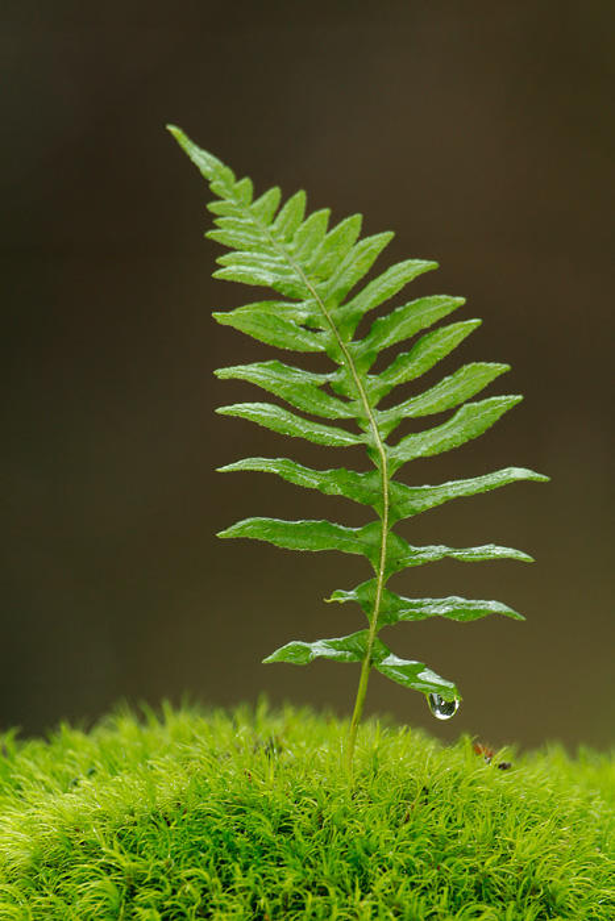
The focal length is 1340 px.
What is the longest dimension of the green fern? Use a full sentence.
The longest measurement of the green fern is around 86 millimeters.
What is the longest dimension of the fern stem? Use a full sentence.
The longest measurement of the fern stem is around 78 millimeters.
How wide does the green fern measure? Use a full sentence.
Measured across, the green fern comes to 41 millimeters.
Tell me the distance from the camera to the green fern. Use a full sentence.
The camera sees the green fern at a depth of 181 millimeters.
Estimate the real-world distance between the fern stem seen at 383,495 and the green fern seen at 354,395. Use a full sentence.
As the crow flies, the fern stem seen at 383,495 to the green fern seen at 354,395 is 14 millimeters.
